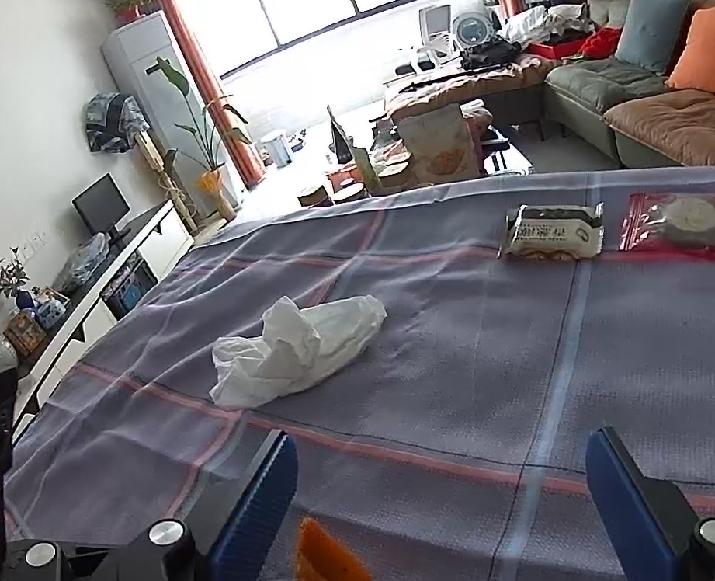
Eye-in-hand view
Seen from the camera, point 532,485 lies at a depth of 0.159 metres.
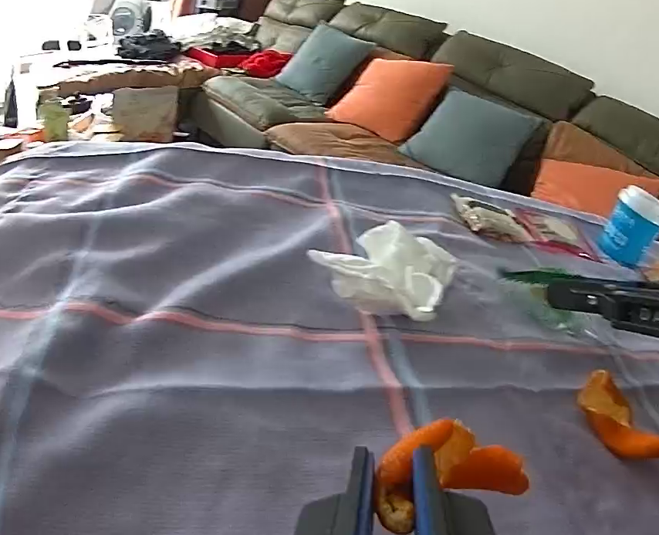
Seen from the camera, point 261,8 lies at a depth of 3.055 metres.
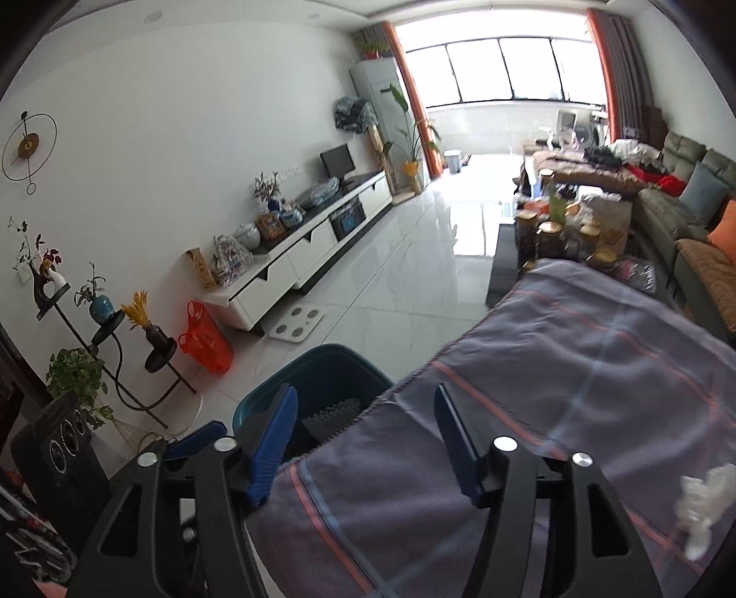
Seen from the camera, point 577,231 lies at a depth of 0.716 metres.
